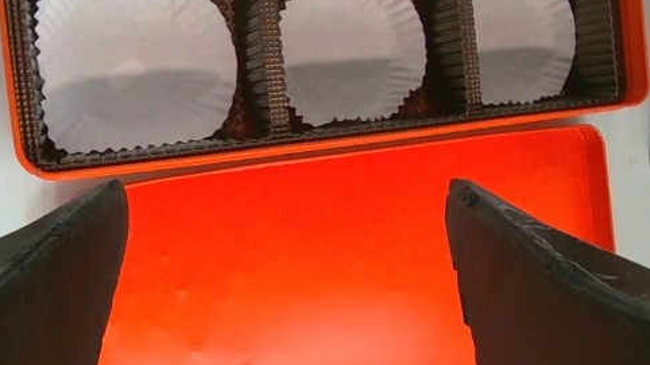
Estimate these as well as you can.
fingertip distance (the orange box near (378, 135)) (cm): 12.5
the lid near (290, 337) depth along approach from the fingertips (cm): 2.5
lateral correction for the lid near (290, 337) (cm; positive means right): 0.1
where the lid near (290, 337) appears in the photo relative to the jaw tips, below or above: below
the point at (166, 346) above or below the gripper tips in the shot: below
